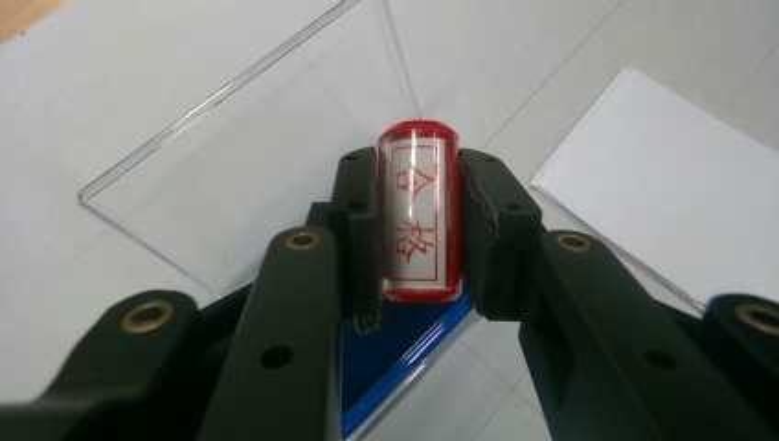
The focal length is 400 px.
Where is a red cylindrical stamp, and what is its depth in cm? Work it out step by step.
Location: (417, 144)
Edge pixels: (417, 120), (421, 300)
Span in the image = √((421 − 417)² + (300 − 120)²) = 180 px
True span ≈ 4.6 cm
Distance = focal length × true span ÷ span in the image = 400 × 4.6 ÷ 180 = 10.2 cm
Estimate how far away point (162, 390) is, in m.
0.052
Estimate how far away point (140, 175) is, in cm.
23.6
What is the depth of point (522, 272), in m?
0.086
